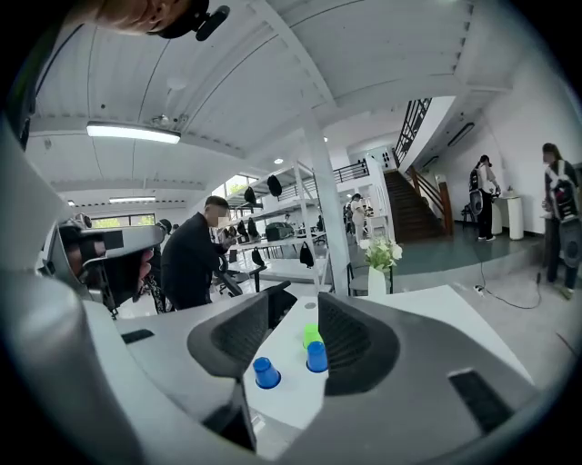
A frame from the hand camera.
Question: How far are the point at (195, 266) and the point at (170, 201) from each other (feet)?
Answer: 16.8

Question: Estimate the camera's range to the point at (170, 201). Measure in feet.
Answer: 13.2

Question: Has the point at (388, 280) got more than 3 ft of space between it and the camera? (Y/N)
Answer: Y.

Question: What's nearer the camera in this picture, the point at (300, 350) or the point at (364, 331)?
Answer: point at (364, 331)

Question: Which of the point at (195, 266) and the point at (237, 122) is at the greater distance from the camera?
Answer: point at (237, 122)

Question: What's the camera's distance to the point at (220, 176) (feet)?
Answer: 10.5

